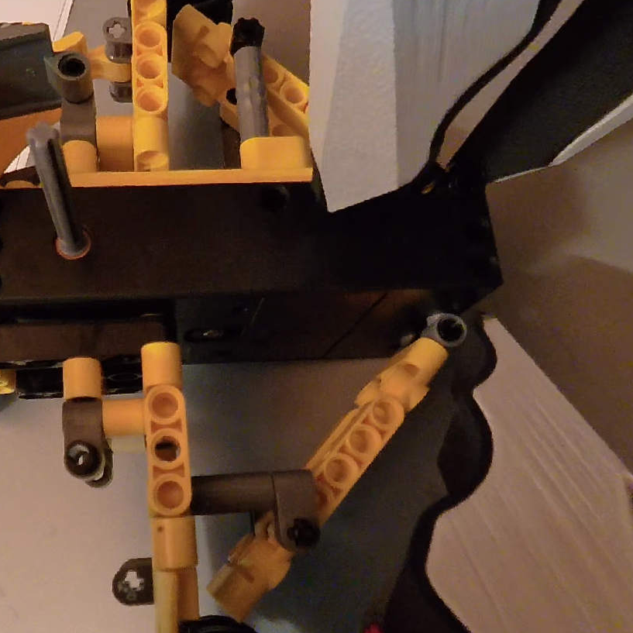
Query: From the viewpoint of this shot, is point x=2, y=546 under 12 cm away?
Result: no
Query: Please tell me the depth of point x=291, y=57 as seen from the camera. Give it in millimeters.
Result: It's about 217 mm away.
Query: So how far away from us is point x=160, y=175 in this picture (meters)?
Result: 0.123 m from the camera.
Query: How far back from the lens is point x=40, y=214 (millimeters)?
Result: Roughly 114 mm from the viewpoint.
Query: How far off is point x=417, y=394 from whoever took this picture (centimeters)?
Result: Close to 14.1 cm.
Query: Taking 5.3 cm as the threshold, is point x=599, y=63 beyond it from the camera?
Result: yes
